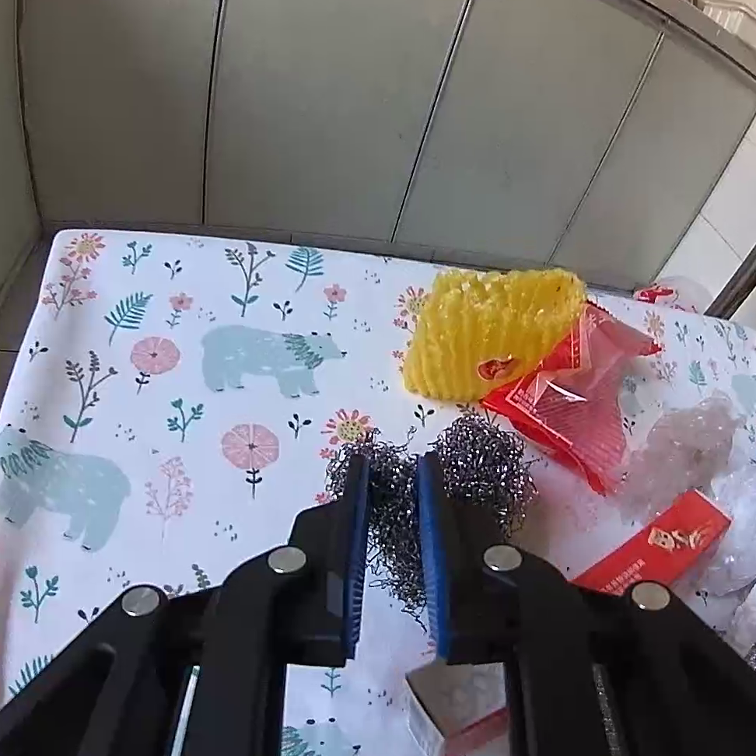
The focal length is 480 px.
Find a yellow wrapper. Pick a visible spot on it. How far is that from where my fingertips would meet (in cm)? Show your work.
Where the fingertips would meet: pixel (394, 475), depth ~ 13.1 cm
Yellow wrapper: pixel (483, 327), depth ~ 16.8 cm
Ahead = object depth - fingertip depth = 16.8 - 13.1 = 3.7 cm
Right of the fingertips ~ 3.1 cm
Down from the fingertips ~ -4.3 cm
Distance = sqrt(ahead**2 + right**2 + down**2) = sqrt(3.7**2 + 3.1**2 + (-4.3)**2) = 6.5 cm
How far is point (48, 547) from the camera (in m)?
0.126
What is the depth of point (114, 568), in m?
0.132
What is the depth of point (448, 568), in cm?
7.9
